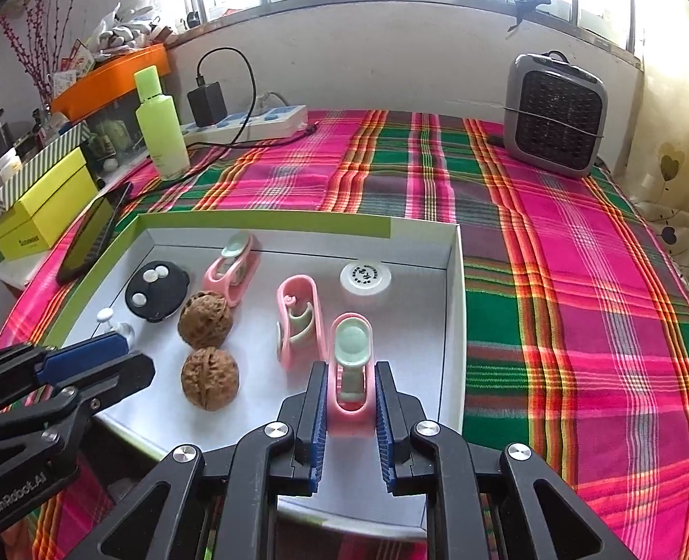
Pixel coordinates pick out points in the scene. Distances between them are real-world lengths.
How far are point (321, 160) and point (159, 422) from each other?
27.5 cm

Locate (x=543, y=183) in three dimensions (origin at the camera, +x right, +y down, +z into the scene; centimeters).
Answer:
(20.7, -10.5, 25.3)

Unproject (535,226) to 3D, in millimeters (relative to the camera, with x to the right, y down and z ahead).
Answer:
(152, -44, 203)

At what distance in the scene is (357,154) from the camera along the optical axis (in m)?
0.303

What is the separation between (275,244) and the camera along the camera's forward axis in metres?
0.194

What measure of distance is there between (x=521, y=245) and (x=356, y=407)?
0.168 metres

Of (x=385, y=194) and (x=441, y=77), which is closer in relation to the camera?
(x=385, y=194)

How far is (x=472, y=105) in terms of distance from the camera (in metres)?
0.434

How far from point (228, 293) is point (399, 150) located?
0.241m

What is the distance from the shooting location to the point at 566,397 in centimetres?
11.4

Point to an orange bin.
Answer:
(110,76)

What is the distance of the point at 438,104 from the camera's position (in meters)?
0.452

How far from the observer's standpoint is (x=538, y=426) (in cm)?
10.9

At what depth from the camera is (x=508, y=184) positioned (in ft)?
0.818

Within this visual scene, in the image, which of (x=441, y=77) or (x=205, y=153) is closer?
(x=205, y=153)

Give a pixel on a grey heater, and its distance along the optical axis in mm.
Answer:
(555, 115), 222 mm

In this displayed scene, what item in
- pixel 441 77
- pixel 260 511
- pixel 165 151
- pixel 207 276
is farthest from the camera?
pixel 441 77

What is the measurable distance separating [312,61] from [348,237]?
1.514 feet

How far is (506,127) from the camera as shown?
27.2cm
